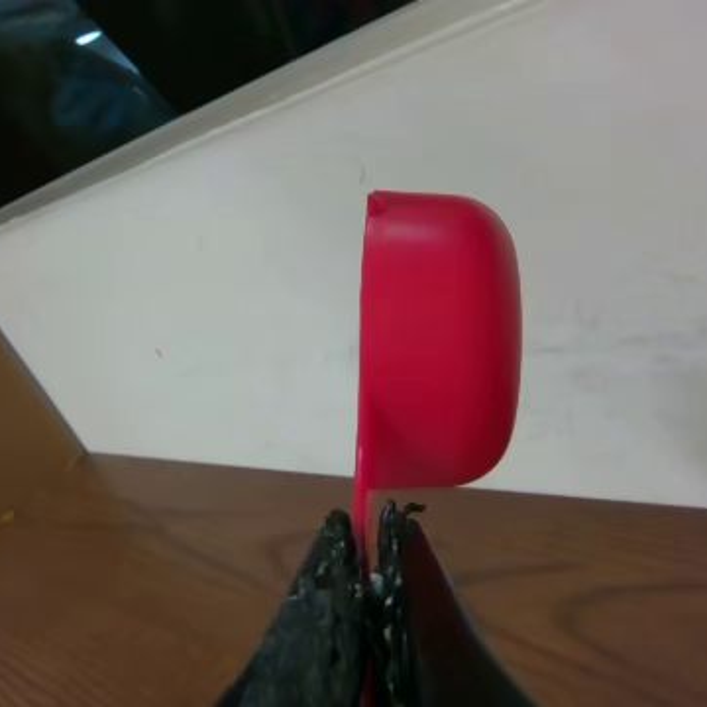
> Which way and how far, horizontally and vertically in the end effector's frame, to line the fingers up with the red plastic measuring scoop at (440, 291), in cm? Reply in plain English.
In the gripper frame, pointing the fingers straight at the red plastic measuring scoop at (440, 291) calls for a shift of 1.3 centimeters to the right and 4.0 centimeters up.
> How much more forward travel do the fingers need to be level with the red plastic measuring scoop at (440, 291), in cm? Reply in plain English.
The fingertips would draw level with the red plastic measuring scoop at (440, 291) after a forward move of 1.8 centimeters.
